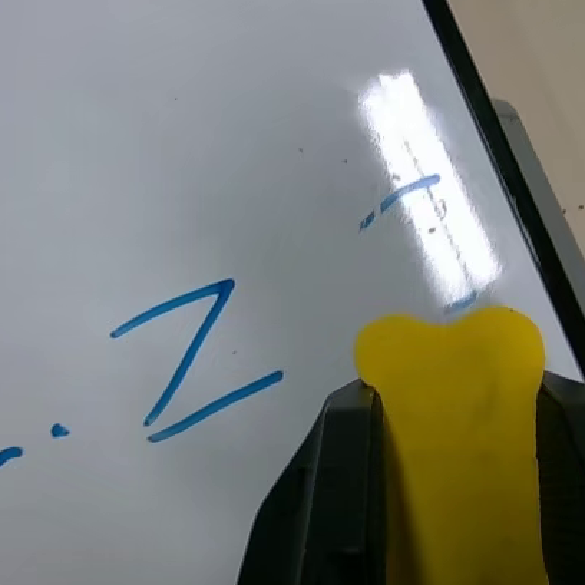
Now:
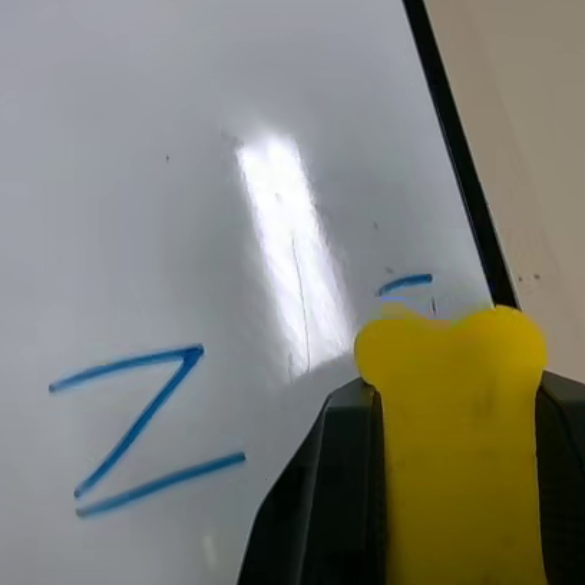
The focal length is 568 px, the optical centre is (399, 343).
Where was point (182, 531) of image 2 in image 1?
[238, 445]
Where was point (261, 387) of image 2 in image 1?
[293, 311]
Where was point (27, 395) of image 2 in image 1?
[91, 342]
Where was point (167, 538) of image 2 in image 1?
[225, 452]
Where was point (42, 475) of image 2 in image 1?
[112, 409]
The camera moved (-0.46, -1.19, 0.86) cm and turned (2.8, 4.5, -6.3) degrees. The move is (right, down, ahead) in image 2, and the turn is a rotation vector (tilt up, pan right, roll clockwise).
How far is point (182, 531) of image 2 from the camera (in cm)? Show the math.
Match in image 1: (238, 445)
Lens distortion: small
With the camera's turn undone = (238, 445) rotated by (-2.8, -4.5, 6.3) degrees = (175, 455)
Parallax in y = 455 − 531 = -76 px
Pixels from centre = 455 − 343 = 112 px
Depth = (focal length × move down − pixels from centre × move ahead) ÷ parallax = (568 × (-1.19) − 112 × 0.86) ÷ (-76) = (-675.92 − 96.32) ÷ (-76) = -772.24 ÷ (-76) = 10.2 cm
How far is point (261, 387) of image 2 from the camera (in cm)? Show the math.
Match in image 1: (293, 311)
Lens distortion: small
With the camera's turn undone = (293, 311) rotated by (-2.8, -4.5, 6.3) degrees = (249, 324)
Parallax in y = 324 − 387 = -63 px
Pixels from centre = 324 − 343 = -19 px
Depth = (focal length × move down − pixels from centre × move ahead) ÷ parallax = (568 × (-1.19) − (-19) × 0.86) ÷ (-63) = (-675.92 − (-16.34)) ÷ (-63) = -659.58 ÷ (-63) = 10.5 cm
